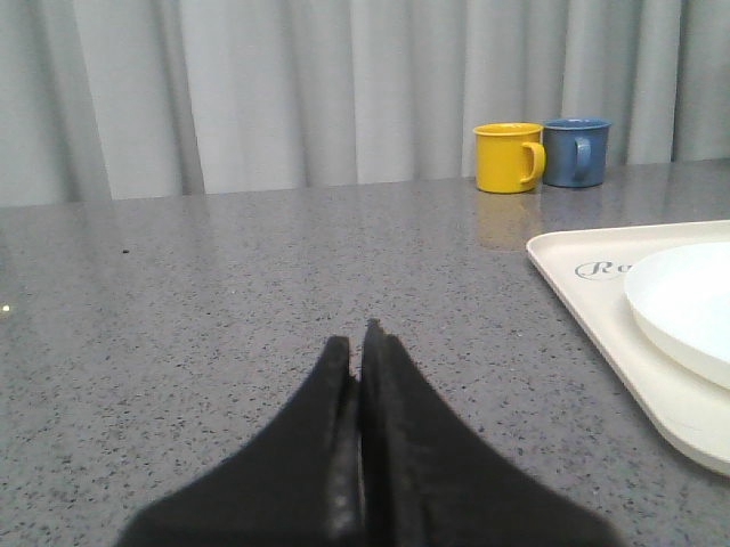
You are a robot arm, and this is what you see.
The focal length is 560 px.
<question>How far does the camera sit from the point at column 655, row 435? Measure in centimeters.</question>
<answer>24.0 cm</answer>
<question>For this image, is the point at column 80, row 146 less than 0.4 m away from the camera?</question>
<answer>No</answer>
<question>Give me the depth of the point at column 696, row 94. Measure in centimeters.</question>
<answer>69.5 cm</answer>
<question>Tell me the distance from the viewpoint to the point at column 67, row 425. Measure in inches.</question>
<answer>10.9 in</answer>
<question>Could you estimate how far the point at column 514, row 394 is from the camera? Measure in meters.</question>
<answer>0.274 m</answer>
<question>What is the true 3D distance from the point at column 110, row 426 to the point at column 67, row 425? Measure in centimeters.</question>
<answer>2.3 cm</answer>
